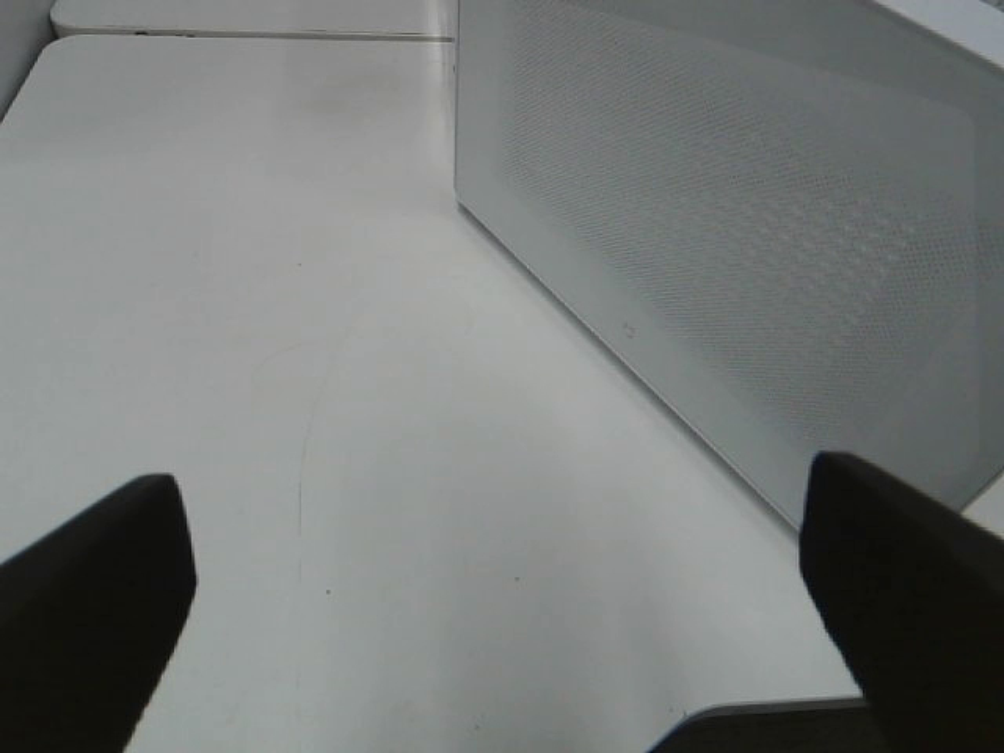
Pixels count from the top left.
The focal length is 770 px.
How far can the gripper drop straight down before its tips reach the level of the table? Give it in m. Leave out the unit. 0.255
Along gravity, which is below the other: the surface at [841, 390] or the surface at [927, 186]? surface at [841, 390]
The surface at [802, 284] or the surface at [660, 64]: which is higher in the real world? surface at [660, 64]
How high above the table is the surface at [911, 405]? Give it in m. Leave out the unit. 0.128
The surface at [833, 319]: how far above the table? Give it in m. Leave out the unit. 0.138
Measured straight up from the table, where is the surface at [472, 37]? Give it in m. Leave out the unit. 0.139
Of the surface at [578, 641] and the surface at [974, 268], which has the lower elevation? surface at [578, 641]
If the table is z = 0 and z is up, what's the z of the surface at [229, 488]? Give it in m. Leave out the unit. 0.000
